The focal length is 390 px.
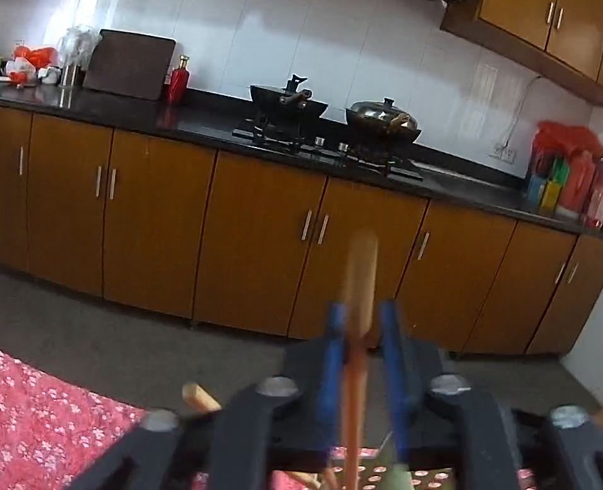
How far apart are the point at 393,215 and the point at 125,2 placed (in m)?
1.58

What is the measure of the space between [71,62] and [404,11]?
1.59 metres

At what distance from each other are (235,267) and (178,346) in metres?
0.37

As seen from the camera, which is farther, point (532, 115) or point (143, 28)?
point (532, 115)

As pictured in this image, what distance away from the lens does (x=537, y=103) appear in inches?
67.26

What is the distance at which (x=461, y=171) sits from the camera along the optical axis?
181.6cm

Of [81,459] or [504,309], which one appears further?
[504,309]

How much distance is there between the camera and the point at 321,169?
48.80 inches

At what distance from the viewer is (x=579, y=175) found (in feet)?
4.90

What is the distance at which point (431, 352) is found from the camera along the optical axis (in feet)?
0.29

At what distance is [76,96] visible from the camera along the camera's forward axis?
1.33 metres

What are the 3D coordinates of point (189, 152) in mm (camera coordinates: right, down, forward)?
(-366, -290, 1189)

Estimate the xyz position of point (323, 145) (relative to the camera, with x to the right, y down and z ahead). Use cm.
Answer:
(7.6, -36.5, 139.2)

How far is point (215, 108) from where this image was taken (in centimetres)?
163.6

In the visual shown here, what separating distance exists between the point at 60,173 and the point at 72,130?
16.1 cm

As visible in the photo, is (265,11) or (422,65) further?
(422,65)

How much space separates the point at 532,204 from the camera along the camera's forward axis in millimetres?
1598
